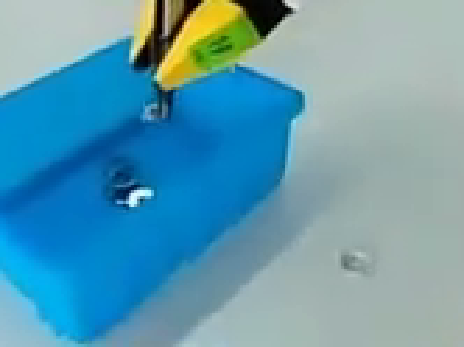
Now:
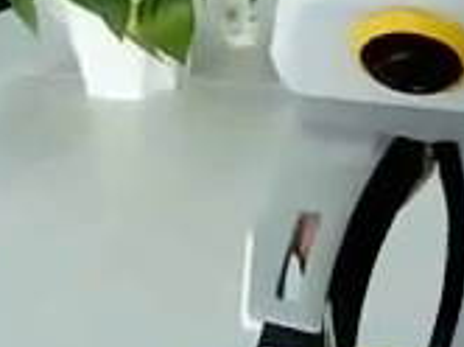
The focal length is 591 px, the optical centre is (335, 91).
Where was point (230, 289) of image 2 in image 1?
hidden
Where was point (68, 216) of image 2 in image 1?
out of view
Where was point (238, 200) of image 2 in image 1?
out of view
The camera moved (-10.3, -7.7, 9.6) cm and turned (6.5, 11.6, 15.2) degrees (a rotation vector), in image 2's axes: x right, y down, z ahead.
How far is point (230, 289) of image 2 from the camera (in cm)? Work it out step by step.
In image 1: hidden, so can't triangulate
Estimated depth ≈ 34.7 cm
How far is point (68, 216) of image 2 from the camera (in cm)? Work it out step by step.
In image 1: out of view, so can't triangulate
Estimated depth ≈ 41.8 cm
